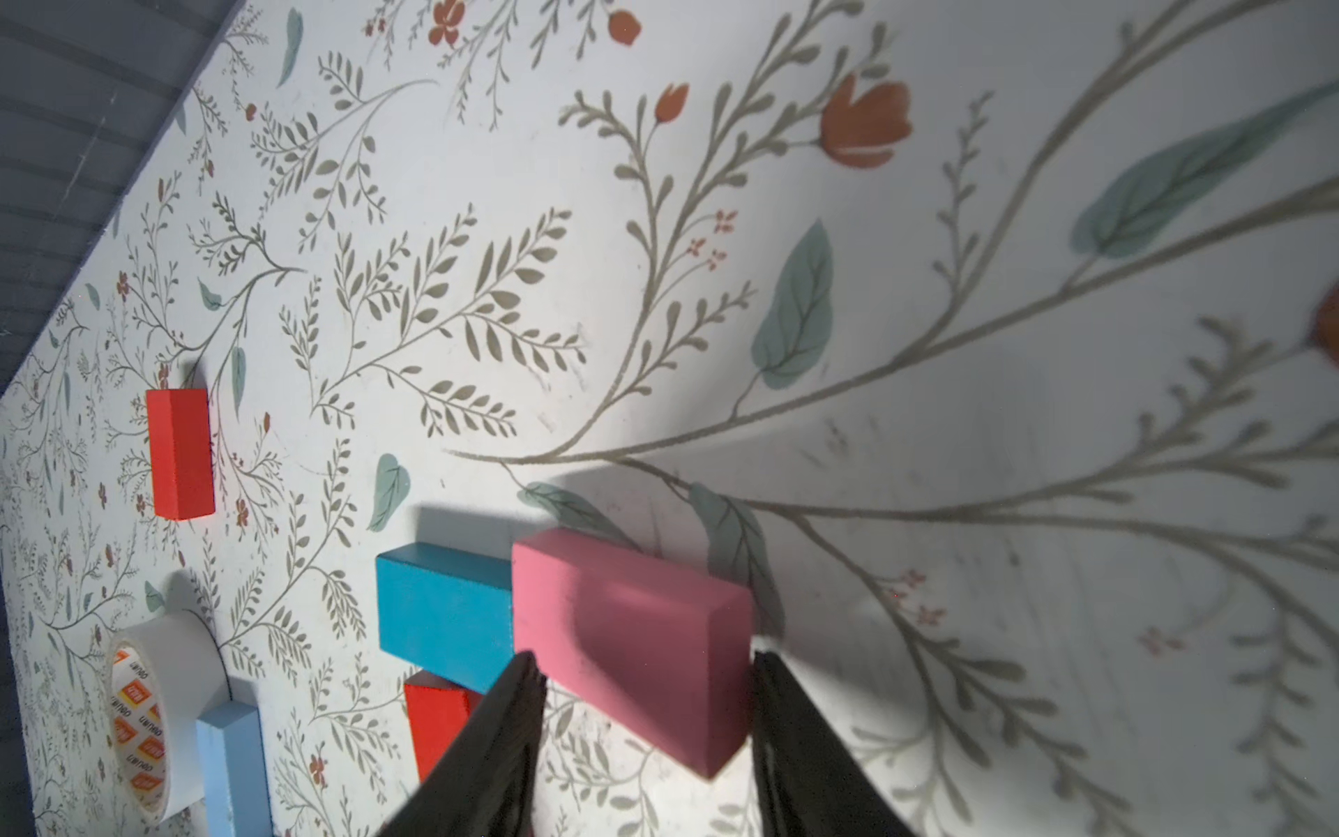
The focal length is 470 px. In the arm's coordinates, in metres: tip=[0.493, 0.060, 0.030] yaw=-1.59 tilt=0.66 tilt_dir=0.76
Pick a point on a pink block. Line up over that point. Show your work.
Pink block: at (630, 639)
Spot straight below the gripper: (652, 678)
Offset right in the picture ≈ -0.002 m
Offset up in the picture ≈ 0.009 m
Picture right, in the arm's axes = (cos(yaw), sin(yaw)) = (cos(-1.59), sin(-1.59)) = (-0.019, -1.000)
Picture up, in the arm's axes = (-sin(yaw), cos(yaw)) = (1.000, -0.019)
Move = offset right × picture right + offset up × picture up = -0.002 × (-0.019, -1.000) + 0.009 × (1.000, -0.019) = (0.009, 0.002) m
New position = tip + move = (0.493, 0.060) + (0.009, 0.002) = (0.502, 0.062) m
Distance to move = √(0.009² + 0.002²) = 0.009 m
Lined up before moving (within 0.02 m)? 0.009 < 0.02, so yes
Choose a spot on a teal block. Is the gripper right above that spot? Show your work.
Teal block: at (442, 614)
Spot straight below the gripper: (652, 678)
Offset right in the picture ≈ -0.070 m
Offset up in the picture ≈ -0.004 m
Picture right, in the arm's axes = (cos(yaw), sin(yaw)) = (cos(-1.59), sin(-1.59)) = (-0.019, -1.000)
Picture up, in the arm's axes = (-sin(yaw), cos(yaw)) = (1.000, -0.019)
Move = offset right × picture right + offset up × picture up = -0.070 × (-0.019, -1.000) + (-0.004) × (1.000, -0.019) = (-0.003, 0.070) m
New position = tip + move = (0.493, 0.060) + (-0.003, 0.070) = (0.490, 0.130) m
Distance to move = √((-0.003)² + 0.070²) = 0.070 m
Lined up (within 0.02 m)? 0.070 ≥ 0.02, so no
